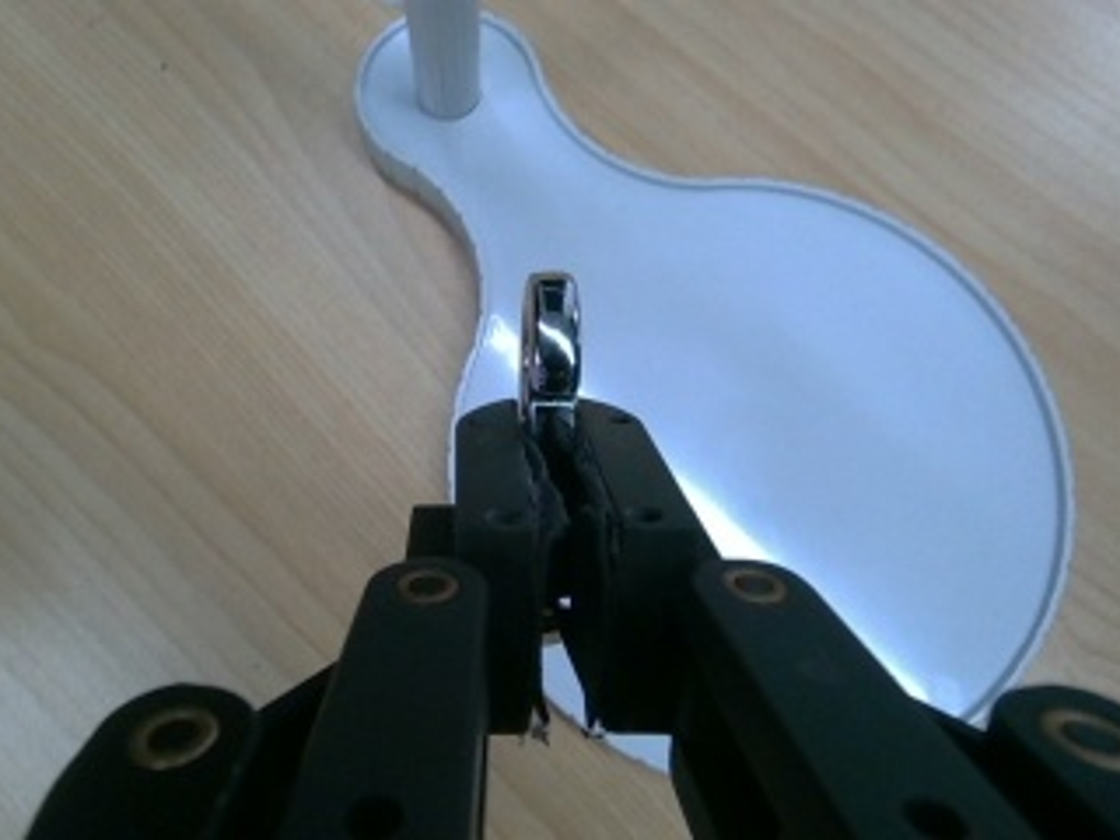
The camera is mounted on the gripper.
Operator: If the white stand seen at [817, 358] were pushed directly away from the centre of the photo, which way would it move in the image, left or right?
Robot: right
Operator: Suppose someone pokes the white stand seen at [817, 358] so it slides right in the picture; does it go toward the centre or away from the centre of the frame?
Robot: away from the centre
